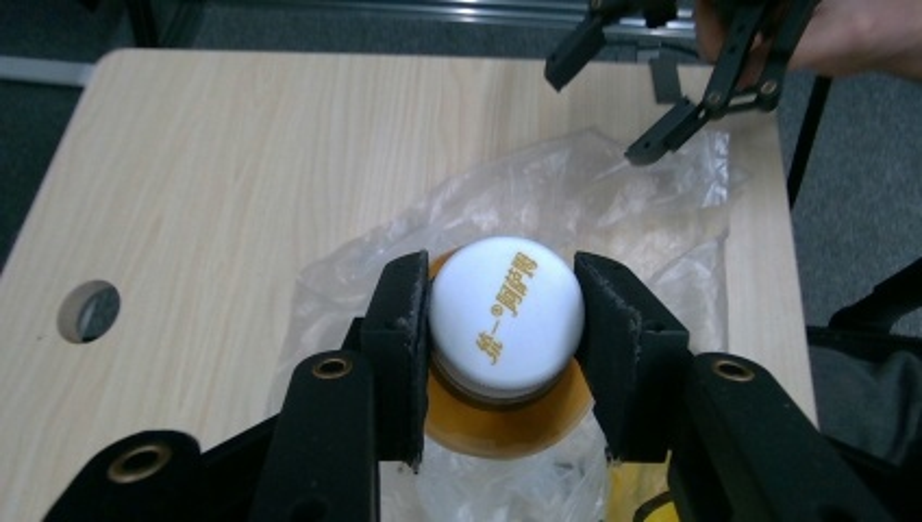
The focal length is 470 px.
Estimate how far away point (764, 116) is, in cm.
36.9
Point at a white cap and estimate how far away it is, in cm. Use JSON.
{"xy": [507, 296], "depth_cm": 8.8}
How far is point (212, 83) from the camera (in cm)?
42.3
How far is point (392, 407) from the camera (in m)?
0.075
